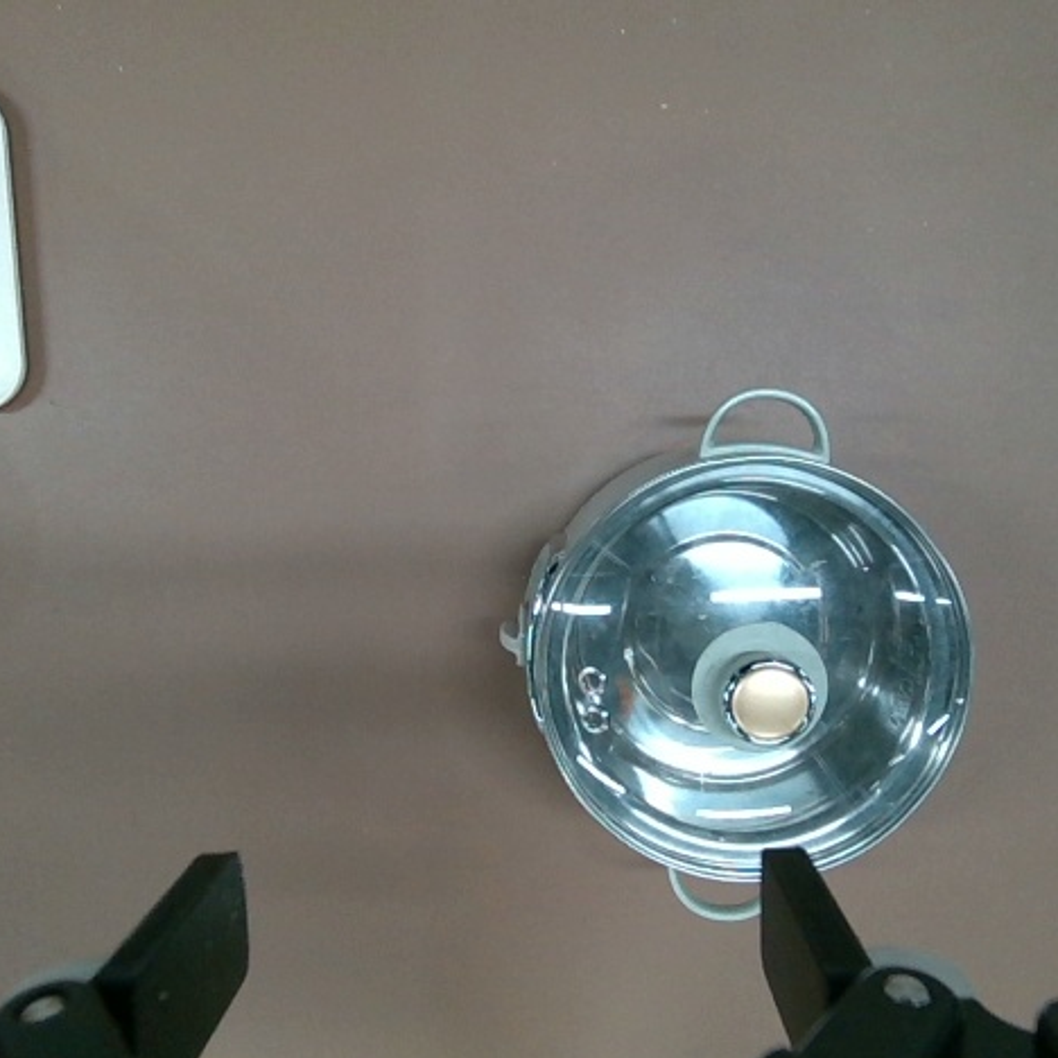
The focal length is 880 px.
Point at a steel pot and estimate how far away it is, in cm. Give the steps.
Location: (740, 634)
Edge pixels: (579, 799), (914, 520)
Size in pixels = √((914 − 579)² + (799 − 520)²) = 436 px
Real size ≈ 24.6 cm
Depth = focal length × real size ÷ size in pixels = 880 × 24.6 ÷ 436 = 49.7 cm
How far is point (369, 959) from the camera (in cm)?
65.1
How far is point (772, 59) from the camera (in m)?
0.57
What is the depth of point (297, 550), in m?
0.62
